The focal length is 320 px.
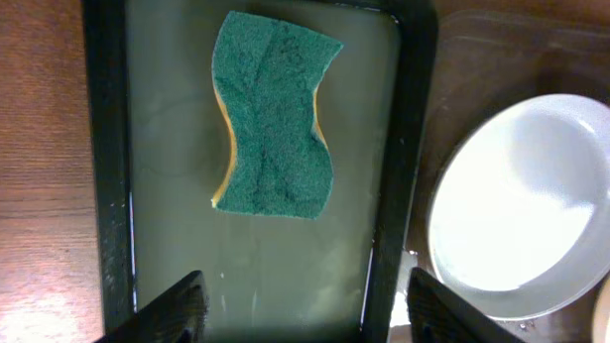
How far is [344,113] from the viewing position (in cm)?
22.6

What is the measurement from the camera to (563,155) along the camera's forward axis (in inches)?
10.49

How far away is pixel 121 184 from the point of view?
0.659 feet

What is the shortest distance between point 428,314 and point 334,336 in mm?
212

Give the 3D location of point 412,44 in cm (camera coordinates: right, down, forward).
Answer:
(7.0, -8.3, 20.9)

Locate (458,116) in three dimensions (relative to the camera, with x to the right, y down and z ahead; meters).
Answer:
(0.118, -0.042, 0.244)

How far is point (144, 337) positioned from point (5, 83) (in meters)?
0.21

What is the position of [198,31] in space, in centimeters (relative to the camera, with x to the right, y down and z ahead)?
(-6.6, -8.7, 19.9)

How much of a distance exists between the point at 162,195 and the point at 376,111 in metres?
0.16

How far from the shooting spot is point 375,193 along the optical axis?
0.24 metres

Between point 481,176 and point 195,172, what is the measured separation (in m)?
0.22

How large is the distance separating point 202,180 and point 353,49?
13.6 centimetres

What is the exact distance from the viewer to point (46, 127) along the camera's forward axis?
200 mm

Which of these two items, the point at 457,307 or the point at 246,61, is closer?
the point at 457,307

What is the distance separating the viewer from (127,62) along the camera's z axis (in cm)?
19.6

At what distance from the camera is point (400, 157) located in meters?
0.22

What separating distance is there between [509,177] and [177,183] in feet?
0.85

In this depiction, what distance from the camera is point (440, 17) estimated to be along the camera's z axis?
22.6 cm

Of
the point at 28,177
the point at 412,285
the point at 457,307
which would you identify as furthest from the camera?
the point at 28,177

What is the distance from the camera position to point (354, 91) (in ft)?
0.73

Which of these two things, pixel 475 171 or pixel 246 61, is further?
pixel 475 171

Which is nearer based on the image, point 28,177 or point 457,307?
point 457,307

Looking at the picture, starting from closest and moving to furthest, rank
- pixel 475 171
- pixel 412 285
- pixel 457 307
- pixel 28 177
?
pixel 457 307
pixel 412 285
pixel 28 177
pixel 475 171
